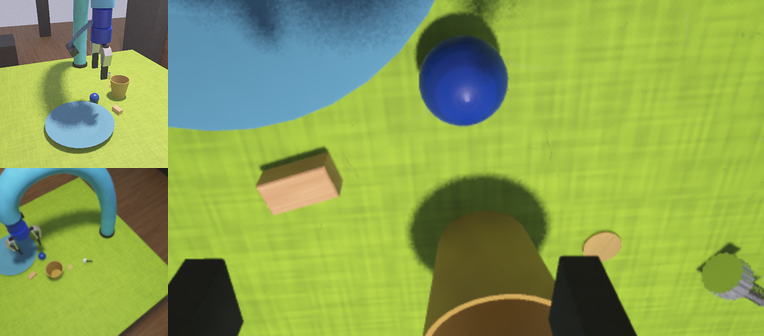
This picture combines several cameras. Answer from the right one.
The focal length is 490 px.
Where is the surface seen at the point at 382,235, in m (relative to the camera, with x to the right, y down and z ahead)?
(-0.053, 0.043, 0.309)

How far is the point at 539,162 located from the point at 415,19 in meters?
0.115

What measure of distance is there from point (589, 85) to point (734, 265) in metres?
0.162

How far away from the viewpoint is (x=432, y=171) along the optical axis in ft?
0.939

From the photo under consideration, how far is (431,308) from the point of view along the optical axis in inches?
9.93

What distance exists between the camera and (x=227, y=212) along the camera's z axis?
0.947ft

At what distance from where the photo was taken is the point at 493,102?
224 mm

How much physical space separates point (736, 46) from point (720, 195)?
9.7 centimetres

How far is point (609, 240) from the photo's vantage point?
325 millimetres

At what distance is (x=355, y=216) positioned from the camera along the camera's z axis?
0.299 metres

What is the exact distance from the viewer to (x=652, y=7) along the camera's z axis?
0.248m

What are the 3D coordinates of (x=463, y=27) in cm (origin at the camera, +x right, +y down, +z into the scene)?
(-0.1, -7.0, 24.4)

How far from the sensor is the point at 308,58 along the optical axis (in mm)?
231

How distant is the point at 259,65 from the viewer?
0.232 meters

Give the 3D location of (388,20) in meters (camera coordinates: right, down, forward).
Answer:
(-0.036, -0.067, 0.222)

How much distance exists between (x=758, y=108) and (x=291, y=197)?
0.265m
